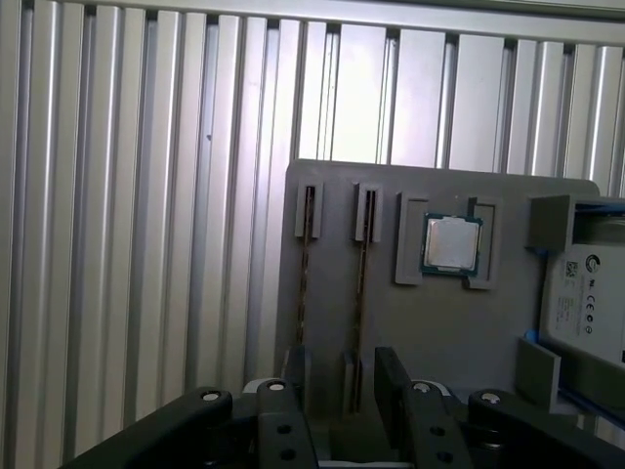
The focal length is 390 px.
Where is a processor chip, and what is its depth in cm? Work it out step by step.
Location: (450, 251)
Opposite edges: (448, 274), (453, 216)
Apparent size = sqrt((453 - 448)^2 + (274 - 216)^2) = 58 px
True size: about 3.7 cm
Distance from the camera = focal length * true size / apparent size = 390 * 3.7 / 58 = 24.9 cm
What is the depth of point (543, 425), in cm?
9.5
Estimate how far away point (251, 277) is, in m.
0.259
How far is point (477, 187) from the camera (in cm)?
24.8
